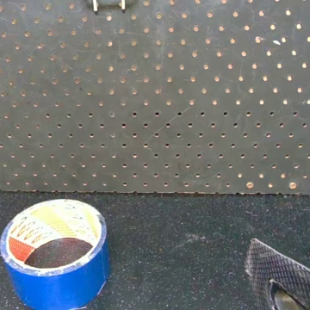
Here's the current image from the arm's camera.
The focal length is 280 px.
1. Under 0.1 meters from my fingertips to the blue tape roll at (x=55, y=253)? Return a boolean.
False
